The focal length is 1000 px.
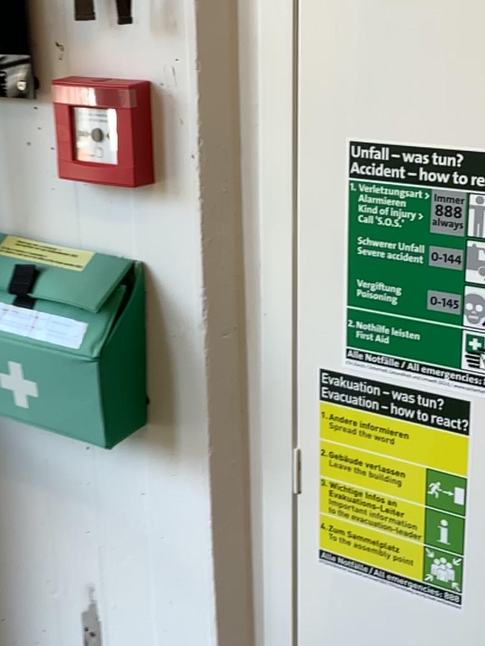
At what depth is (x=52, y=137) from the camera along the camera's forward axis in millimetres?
1375

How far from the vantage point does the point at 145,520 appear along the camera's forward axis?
151 centimetres

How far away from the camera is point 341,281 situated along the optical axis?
1.24 metres

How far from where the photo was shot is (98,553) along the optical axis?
1.59 metres

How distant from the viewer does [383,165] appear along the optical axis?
1155mm

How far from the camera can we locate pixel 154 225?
1.33 m

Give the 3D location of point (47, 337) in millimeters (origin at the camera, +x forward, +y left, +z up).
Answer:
(1358, 264, -20)

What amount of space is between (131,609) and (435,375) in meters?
0.67

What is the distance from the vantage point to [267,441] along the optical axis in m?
1.38

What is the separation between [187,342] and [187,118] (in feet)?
1.01

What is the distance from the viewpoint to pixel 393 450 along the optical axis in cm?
128

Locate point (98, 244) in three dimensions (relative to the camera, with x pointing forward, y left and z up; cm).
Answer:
(139, 20, 11)

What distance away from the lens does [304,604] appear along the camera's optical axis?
1442mm

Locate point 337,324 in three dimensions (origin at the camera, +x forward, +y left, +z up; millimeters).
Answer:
(1266, -119, -1)

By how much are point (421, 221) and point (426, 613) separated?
53 centimetres
